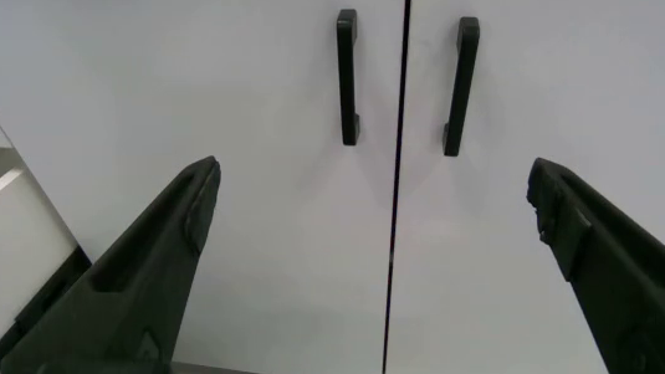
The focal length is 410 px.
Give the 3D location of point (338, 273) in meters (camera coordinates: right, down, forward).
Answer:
(0.007, 0.099, 0.462)

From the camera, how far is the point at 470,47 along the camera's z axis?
25.7 centimetres

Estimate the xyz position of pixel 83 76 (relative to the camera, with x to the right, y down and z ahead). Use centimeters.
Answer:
(-21.1, -9.4, 34.8)

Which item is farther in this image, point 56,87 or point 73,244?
point 73,244

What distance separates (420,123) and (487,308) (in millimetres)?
256

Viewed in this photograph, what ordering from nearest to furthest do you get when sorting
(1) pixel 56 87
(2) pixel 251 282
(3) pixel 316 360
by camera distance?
(1) pixel 56 87 < (2) pixel 251 282 < (3) pixel 316 360

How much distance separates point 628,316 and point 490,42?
0.783ft

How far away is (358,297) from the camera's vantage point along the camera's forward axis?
1.587 feet

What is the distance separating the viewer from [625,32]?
257 mm

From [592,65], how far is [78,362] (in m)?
0.33

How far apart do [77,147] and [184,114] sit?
13.3 cm

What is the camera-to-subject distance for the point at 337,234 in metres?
0.42

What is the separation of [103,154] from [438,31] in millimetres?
333

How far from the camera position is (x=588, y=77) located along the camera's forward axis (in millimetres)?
280

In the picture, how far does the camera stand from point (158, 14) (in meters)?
0.30

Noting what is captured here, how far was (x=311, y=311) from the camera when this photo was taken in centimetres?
51.7

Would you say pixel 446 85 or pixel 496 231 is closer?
pixel 446 85

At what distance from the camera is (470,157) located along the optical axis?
33.6 cm

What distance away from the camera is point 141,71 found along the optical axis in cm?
33.5

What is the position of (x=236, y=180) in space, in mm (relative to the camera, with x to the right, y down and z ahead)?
(-92, -6, 396)

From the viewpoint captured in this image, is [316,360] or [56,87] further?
[316,360]

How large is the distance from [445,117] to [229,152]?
19.4 cm

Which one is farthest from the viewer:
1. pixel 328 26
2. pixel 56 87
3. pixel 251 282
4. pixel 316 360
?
pixel 316 360
